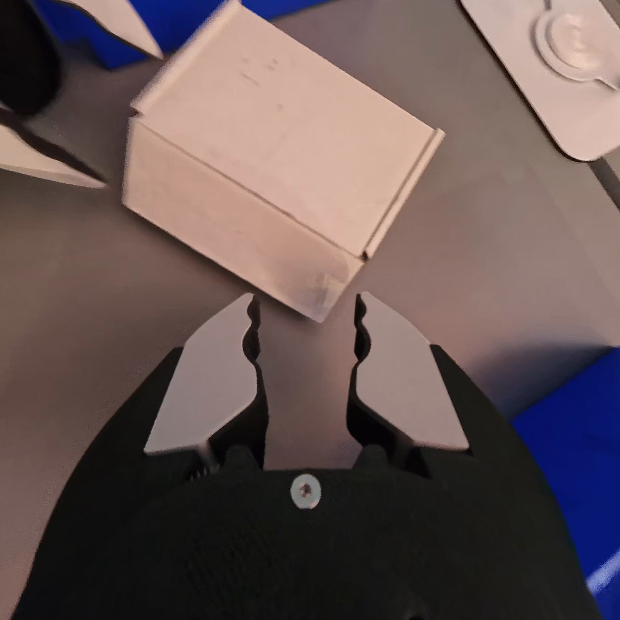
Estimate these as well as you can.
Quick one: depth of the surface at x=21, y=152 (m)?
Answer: About 0.13 m
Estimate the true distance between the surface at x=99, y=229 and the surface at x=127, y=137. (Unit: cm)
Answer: About 7 cm
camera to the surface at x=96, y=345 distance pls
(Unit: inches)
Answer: About 7 in
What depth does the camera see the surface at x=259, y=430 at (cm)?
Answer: About 8 cm
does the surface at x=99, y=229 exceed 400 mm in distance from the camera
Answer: No
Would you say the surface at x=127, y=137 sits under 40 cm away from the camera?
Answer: Yes
